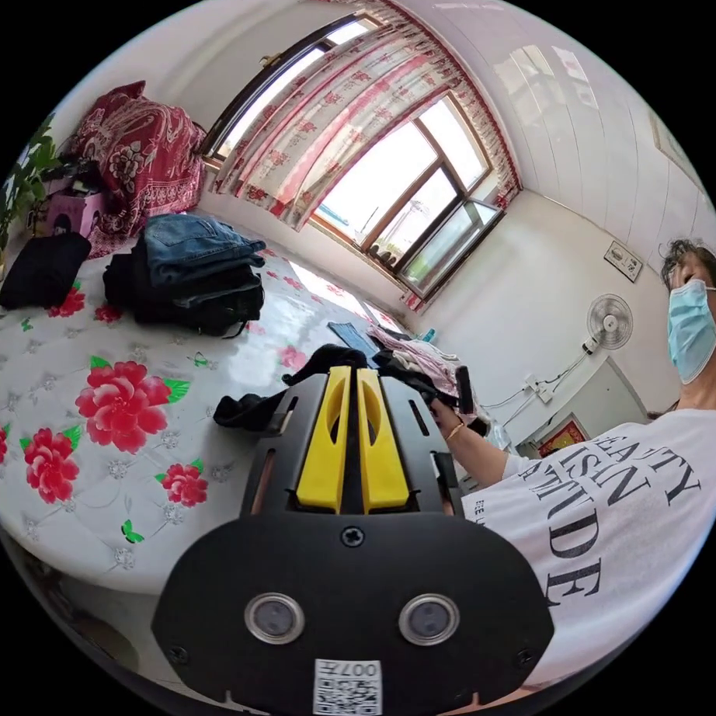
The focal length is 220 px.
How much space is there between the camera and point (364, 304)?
247.9 cm

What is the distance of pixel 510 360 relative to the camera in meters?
2.147

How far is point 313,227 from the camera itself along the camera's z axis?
6.793 feet

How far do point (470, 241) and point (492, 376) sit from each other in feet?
6.316

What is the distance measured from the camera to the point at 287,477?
6.3 cm

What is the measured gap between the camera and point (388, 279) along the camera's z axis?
276.6 centimetres

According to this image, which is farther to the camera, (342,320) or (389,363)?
(342,320)

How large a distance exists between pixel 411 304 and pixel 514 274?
1.485 m

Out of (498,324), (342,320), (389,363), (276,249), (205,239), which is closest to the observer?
(205,239)

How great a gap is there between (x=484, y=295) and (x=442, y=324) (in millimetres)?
700

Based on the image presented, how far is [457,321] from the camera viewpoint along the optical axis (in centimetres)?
270.7

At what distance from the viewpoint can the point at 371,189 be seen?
2.263 meters

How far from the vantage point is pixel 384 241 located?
2775 millimetres

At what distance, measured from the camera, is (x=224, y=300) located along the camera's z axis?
1.985 ft

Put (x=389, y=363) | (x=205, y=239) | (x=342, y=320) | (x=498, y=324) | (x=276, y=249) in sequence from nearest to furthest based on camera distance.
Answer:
1. (x=205, y=239)
2. (x=389, y=363)
3. (x=342, y=320)
4. (x=276, y=249)
5. (x=498, y=324)

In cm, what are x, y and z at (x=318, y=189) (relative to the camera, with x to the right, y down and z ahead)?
(-35.2, -150.1, 160.6)

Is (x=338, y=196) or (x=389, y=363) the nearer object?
(x=389, y=363)

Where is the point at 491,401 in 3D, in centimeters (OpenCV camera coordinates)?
(153.6, 49.0, 221.4)

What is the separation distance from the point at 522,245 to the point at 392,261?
6.114 ft

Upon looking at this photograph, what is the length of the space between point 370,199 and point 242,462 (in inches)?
117.51

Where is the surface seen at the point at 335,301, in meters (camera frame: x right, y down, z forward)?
(-0.193, -0.476, 1.808)

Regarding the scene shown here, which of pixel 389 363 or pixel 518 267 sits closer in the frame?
pixel 389 363

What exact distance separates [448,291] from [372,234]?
4.306 feet
